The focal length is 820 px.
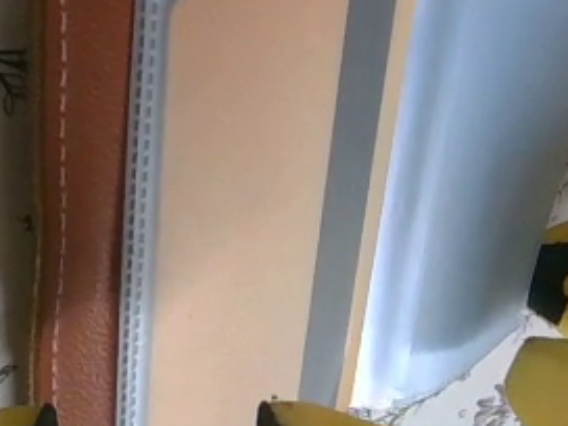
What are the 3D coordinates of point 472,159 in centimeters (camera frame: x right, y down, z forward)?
(3.4, -1.0, 15.9)

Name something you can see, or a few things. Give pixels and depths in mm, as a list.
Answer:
- tan credit card (251, 205): 117 mm

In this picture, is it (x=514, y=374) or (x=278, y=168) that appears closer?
(x=278, y=168)

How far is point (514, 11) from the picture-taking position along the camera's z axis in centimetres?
14.9

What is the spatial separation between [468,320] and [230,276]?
0.278 ft

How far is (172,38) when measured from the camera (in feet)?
0.307

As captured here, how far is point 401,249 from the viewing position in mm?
158

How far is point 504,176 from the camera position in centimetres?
17.2

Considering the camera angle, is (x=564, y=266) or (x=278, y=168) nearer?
(x=278, y=168)

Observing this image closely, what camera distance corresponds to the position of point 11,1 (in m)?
0.086

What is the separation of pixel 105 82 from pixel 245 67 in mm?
22

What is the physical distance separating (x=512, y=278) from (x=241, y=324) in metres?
0.093

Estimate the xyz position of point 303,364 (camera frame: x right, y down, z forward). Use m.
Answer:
(0.003, 0.026, 0.145)

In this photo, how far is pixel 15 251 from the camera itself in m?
0.100

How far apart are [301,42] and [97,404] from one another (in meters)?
0.056

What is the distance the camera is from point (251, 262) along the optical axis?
0.122 metres

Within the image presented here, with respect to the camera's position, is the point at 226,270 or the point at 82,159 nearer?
the point at 82,159

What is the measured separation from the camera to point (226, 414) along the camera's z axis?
131 mm
